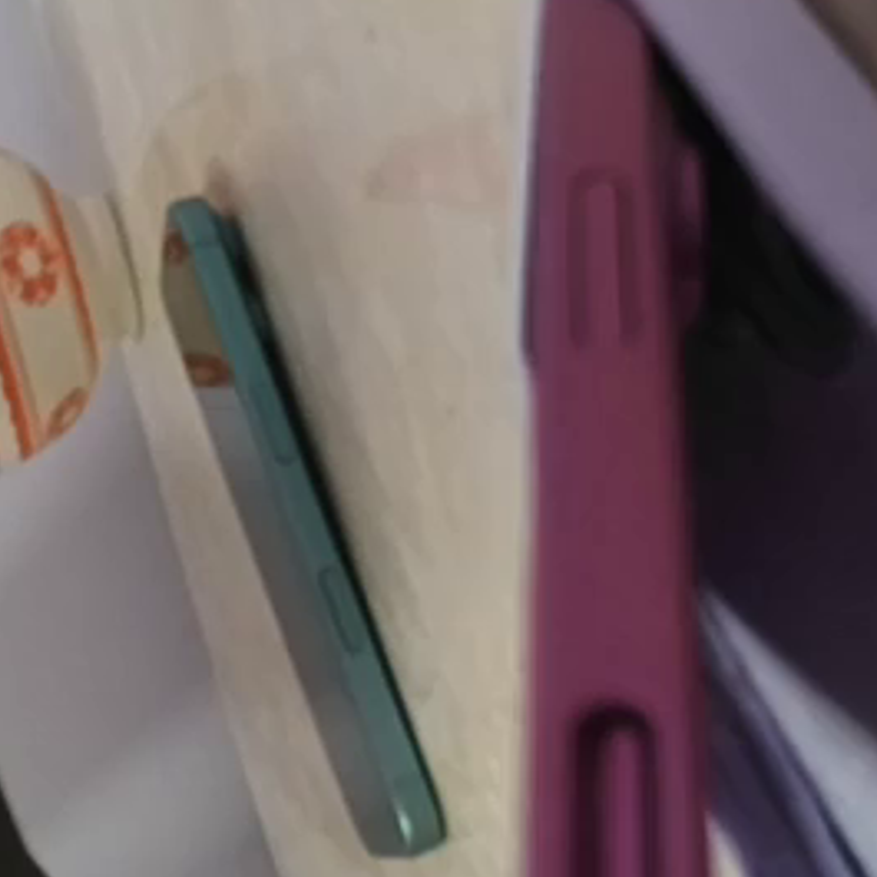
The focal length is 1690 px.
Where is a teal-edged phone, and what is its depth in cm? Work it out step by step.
Pixel: (213, 289)
Opposite edges: (181, 204), (405, 855)
Apparent size = √((405 - 181)² + (855 - 204)²) = 688 px
Real size ≈ 14.2 cm
Depth = focal length × real size / apparent size = 1690 × 14.2 / 688 = 34.9 cm
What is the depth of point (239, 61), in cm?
31.4
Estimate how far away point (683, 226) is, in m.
0.107
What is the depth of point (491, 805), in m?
0.283
